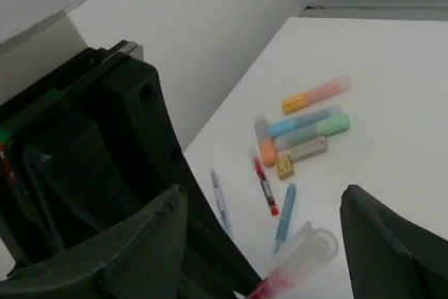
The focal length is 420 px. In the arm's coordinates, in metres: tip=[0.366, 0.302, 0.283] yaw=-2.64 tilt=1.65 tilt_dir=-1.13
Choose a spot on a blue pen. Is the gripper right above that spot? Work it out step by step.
Blue pen: pixel (281, 232)
Going straight down, the gripper lands: below the picture
Offset right in the picture ≈ -0.161 m
Offset up in the picture ≈ 0.198 m
Picture right, in the arm's axes = (cos(yaw), sin(yaw)) = (cos(-2.64), sin(-2.64)) = (-0.877, -0.481)
Picture up, in the arm's axes = (-sin(yaw), cos(yaw)) = (0.481, -0.877)
Move = offset right · picture right + offset up · picture up = -0.161 · (-0.877, -0.481) + 0.198 · (0.481, -0.877) = (0.236, -0.096) m
Target = tip + move = (0.366, 0.302) + (0.236, -0.096) = (0.602, 0.206) m
Length of the move = √(0.236² + (-0.096)²) = 0.255 m
Lined up (within 0.02 m)? 0.255 ≥ 0.02, so no
